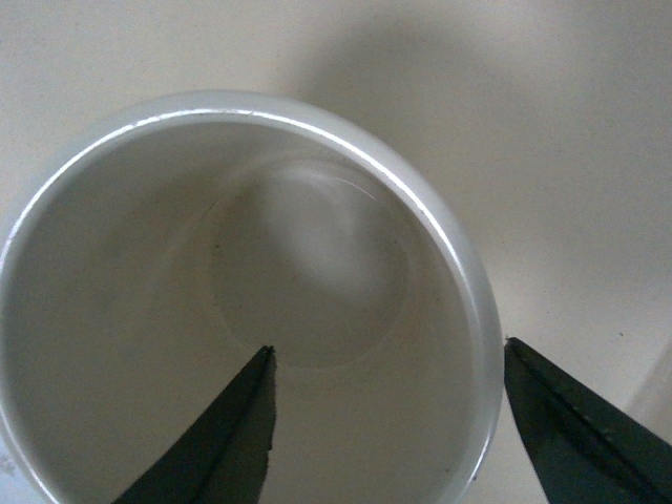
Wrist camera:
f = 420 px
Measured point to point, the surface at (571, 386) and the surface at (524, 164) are 3.8 inches apart.
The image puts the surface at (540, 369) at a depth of 3.3 inches.
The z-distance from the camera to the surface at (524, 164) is 5.9 inches.
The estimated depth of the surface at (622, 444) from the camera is 2.6 inches.
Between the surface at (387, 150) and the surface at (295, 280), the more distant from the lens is the surface at (295, 280).
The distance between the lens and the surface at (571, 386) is 3.1 inches.
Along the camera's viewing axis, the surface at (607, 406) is 2.9 inches out.
